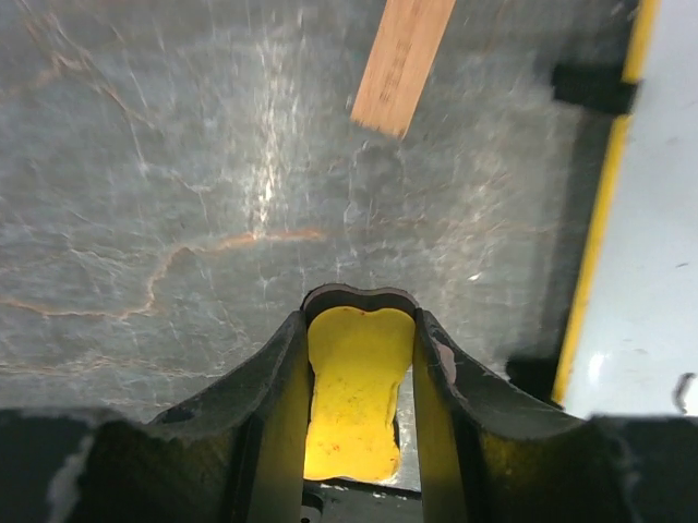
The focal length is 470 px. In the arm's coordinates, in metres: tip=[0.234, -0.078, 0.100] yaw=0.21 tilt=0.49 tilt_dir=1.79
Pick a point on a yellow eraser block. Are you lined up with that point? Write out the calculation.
Yellow eraser block: pixel (359, 340)
Where the gripper would land: (362, 321)
Error right in the image ≈ -0.001 m
Error up in the image ≈ -0.001 m
Image right, in the arm's axes = (cos(yaw), sin(yaw)) = (cos(0.21), sin(0.21)) = (0.978, 0.208)
Image up, in the arm's axes = (-sin(yaw), cos(yaw)) = (-0.208, 0.978)
Move = error right × image right + error up × image up = -0.001 × (0.978, 0.208) + (-0.001) × (-0.208, 0.978) = (-0.001, -0.001) m
New position = tip + move = (0.234, -0.078) + (-0.001, -0.001) = (0.233, -0.079) m
Distance to move = √((-0.001)² + (-0.001)²) = 0.001 m
Lined up (within 0.02 m)? 0.001 < 0.02, so yes
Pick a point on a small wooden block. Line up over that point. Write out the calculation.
Small wooden block: pixel (413, 22)
Where the gripper would land: (362, 321)
Error right in the image ≈ 0.019 m
Error up in the image ≈ 0.091 m
Image right, in the arm's axes = (cos(yaw), sin(yaw)) = (cos(0.21), sin(0.21)) = (0.978, 0.208)
Image up, in the arm's axes = (-sin(yaw), cos(yaw)) = (-0.208, 0.978)
Move = error right × image right + error up × image up = 0.019 × (0.978, 0.208) + 0.091 × (-0.208, 0.978) = (0.000, 0.093) m
New position = tip + move = (0.234, -0.078) + (0.000, 0.093) = (0.234, 0.015) m
Distance to move = √(0.000² + 0.093²) = 0.093 m
Lined up to begin with (within 0.02 m)? 0.093 ≥ 0.02, so no
